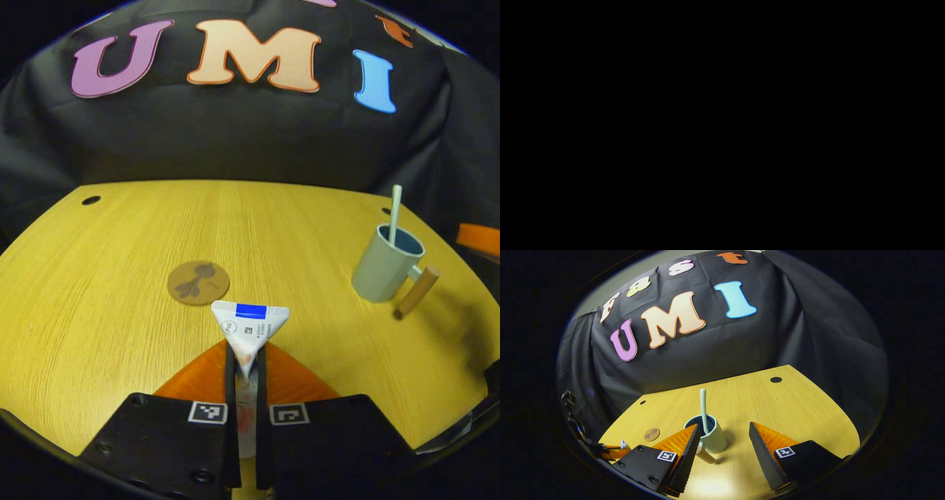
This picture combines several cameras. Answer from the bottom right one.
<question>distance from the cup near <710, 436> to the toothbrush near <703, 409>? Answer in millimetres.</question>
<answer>66 millimetres</answer>
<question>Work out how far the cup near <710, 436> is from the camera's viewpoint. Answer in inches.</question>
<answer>7 inches</answer>
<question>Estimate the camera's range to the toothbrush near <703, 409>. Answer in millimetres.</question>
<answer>226 millimetres</answer>
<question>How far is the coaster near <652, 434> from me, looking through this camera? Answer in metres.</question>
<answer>0.31 metres</answer>
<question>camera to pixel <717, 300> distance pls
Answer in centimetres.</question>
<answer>45 centimetres</answer>
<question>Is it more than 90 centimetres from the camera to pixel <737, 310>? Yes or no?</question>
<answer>no</answer>
